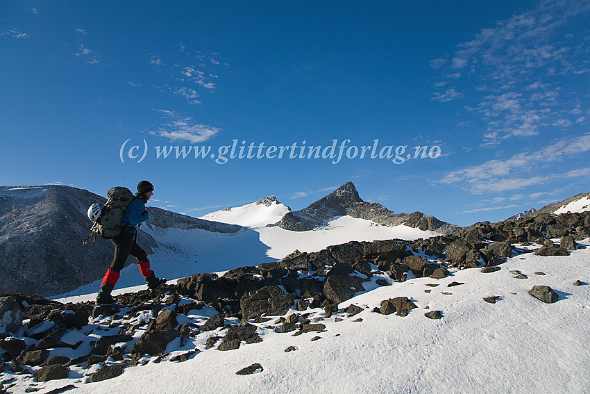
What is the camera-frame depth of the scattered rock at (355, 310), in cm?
528.9
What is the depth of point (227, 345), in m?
4.502
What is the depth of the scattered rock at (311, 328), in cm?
478.9
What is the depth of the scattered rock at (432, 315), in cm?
455.5
